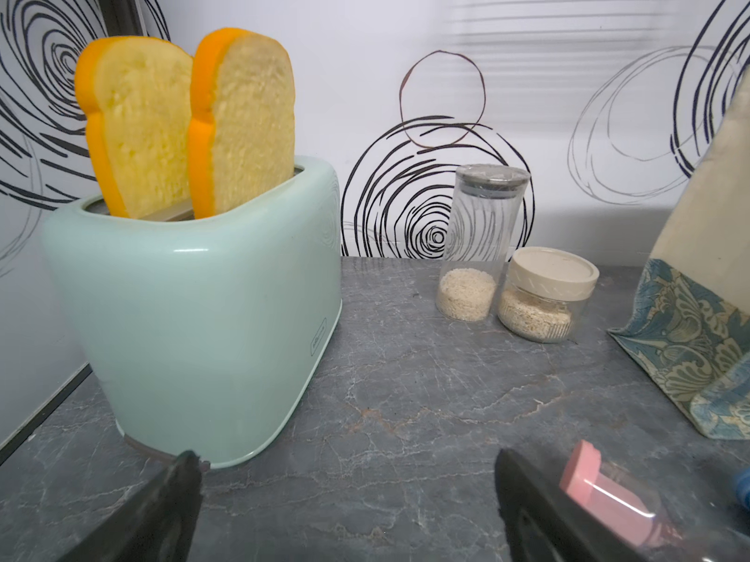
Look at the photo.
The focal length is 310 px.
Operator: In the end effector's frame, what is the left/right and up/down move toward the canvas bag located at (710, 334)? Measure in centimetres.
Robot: 29.7 cm to the right, 6.2 cm down.
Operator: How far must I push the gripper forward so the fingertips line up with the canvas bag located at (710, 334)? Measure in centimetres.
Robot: 14.8 cm.
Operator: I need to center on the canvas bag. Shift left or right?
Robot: Right.
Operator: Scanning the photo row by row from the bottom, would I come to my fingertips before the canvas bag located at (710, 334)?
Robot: Yes.
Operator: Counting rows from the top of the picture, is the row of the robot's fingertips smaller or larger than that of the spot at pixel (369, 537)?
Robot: Smaller.
